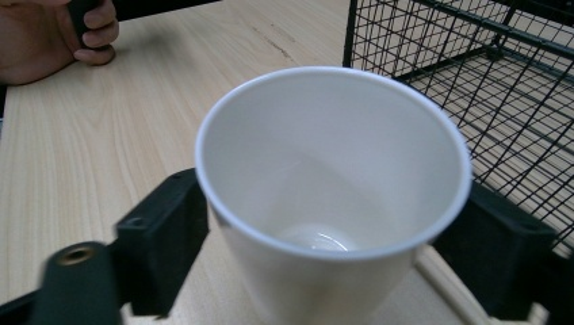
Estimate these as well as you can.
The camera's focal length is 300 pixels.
<question>What's the straight distance from the cup at (x=332, y=197) over to the spot at pixel (x=68, y=125)? Tell me briefly.</question>
<answer>Estimated: 9.3 inches.</answer>
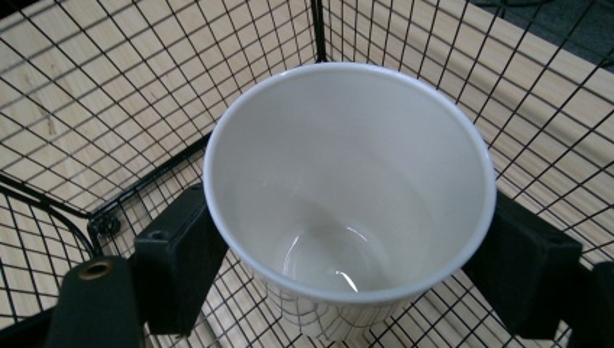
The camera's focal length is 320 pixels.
<question>What's the straight distance from the spot at pixel (x=197, y=299) over to the empty cup at (x=348, y=196)? Tell me briefly.</question>
<answer>Estimated: 2.9 inches.</answer>
